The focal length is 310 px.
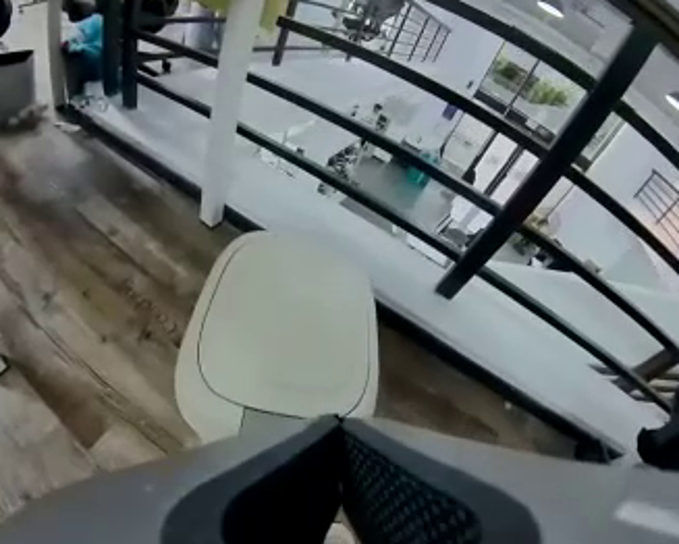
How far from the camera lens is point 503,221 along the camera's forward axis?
73.5 cm

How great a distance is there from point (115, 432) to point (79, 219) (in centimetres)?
65.8

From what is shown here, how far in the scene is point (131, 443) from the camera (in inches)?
20.01

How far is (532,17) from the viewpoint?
411.9cm

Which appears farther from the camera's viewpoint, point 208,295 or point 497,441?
point 497,441

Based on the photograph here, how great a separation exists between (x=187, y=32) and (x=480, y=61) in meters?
5.45

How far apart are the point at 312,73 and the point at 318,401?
8.888 ft

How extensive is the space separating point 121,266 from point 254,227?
0.40m

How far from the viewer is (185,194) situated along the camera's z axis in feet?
3.27

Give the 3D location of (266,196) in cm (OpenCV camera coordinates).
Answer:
(-24.1, -25.3, 101.0)

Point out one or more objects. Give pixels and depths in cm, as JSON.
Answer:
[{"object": "bin", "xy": [279, 329], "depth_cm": 33.9}]

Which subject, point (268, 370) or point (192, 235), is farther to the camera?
point (192, 235)

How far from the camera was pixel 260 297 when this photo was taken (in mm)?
357

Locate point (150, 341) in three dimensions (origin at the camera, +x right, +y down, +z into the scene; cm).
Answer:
(-43.9, 16.5, 65.6)

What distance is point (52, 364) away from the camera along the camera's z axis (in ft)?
1.73

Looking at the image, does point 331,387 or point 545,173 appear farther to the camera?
point 545,173

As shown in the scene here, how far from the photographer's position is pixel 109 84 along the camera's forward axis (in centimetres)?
103.7

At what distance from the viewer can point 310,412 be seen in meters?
0.29
